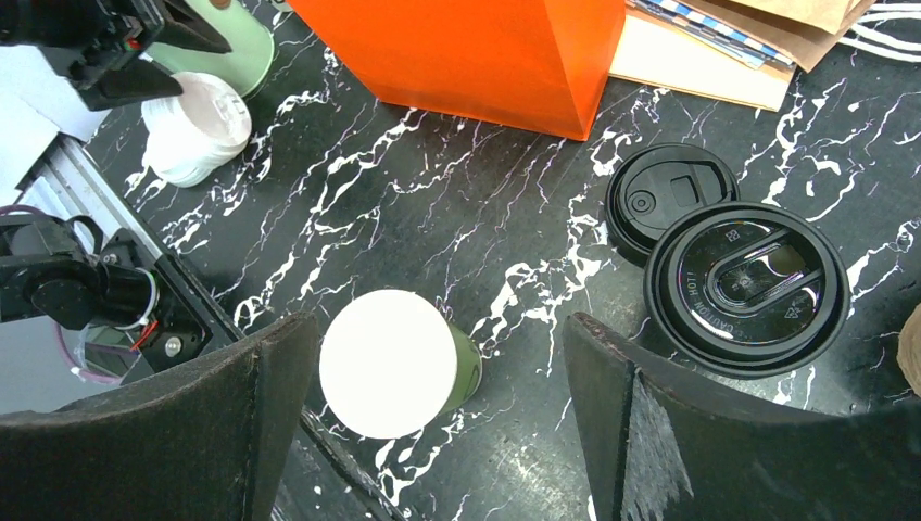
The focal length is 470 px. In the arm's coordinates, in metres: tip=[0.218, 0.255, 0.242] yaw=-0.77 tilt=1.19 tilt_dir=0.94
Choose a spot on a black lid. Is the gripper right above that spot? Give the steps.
Black lid: at (672, 179)
Going straight down, the gripper lands at: (550, 369)
Error right in the image: about 0.099 m
Error up in the image: about 0.122 m
Image right, in the arm's axes = (cos(yaw), sin(yaw)) = (cos(-0.77), sin(-0.77)) = (0.718, -0.696)
Image up, in the arm's axes = (-sin(yaw), cos(yaw)) = (0.696, 0.718)
Move = error right * image right + error up * image up = 0.099 * (0.718, -0.696) + 0.122 * (0.696, 0.718) = (0.156, 0.019) m
New position = tip + move = (0.218, 0.255) + (0.156, 0.019) = (0.374, 0.274) m
Length of the move = sqrt(0.156^2 + 0.019^2) = 0.157 m
Lined up (within 0.02 m)? 0.157 >= 0.02, so no
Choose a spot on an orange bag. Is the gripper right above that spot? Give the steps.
Orange bag: at (500, 62)
Going straight down, the gripper lands at: (550, 369)
Error right in the image: about -0.001 m
Error up in the image: about 0.188 m
Image right, in the arm's axes = (cos(yaw), sin(yaw)) = (cos(-0.77), sin(-0.77)) = (0.718, -0.696)
Image up, in the arm's axes = (-sin(yaw), cos(yaw)) = (0.696, 0.718)
Move = error right * image right + error up * image up = -0.001 * (0.718, -0.696) + 0.188 * (0.696, 0.718) = (0.130, 0.136) m
New position = tip + move = (0.218, 0.255) + (0.130, 0.136) = (0.348, 0.391) m
Length of the move = sqrt(0.130^2 + 0.136^2) = 0.188 m
Lined up (within 0.02 m)? 0.188 >= 0.02, so no
